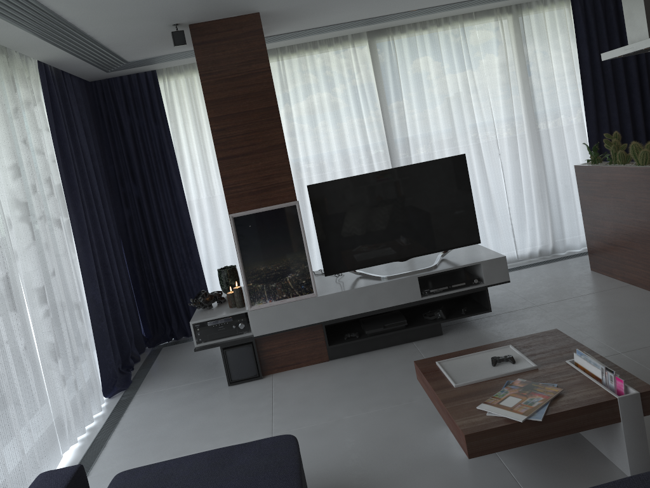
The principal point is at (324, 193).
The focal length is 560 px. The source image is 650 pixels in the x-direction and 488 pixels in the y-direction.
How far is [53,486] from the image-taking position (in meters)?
2.07

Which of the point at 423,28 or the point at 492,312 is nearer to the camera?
the point at 492,312

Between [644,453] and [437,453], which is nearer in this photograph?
[644,453]

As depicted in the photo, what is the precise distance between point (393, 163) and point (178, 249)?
226 cm

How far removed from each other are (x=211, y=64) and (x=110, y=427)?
99.5 inches

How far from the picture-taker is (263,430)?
3.26 meters

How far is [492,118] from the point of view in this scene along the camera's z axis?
18.4ft

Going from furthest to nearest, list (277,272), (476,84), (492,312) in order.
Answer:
(476,84) → (492,312) → (277,272)

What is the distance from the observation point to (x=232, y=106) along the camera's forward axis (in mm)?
3939

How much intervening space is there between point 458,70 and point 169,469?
4.45 meters

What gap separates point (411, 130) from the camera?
5.57 m

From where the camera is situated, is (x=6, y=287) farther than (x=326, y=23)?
No

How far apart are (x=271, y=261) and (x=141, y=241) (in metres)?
1.90

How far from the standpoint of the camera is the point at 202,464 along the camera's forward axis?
241 cm

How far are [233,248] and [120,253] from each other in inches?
41.0

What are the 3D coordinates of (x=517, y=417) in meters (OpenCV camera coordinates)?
(0.76, 0.88, 2.21)

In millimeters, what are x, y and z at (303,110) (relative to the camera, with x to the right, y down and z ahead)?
(-216, -823, 5521)

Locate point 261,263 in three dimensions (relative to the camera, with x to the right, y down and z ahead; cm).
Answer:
(-46, 50, 400)

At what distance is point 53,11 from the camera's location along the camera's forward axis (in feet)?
10.0

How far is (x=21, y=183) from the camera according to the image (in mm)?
3394

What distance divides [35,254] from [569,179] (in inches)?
191

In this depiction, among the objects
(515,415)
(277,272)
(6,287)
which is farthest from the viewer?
(277,272)

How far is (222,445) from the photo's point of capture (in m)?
3.18
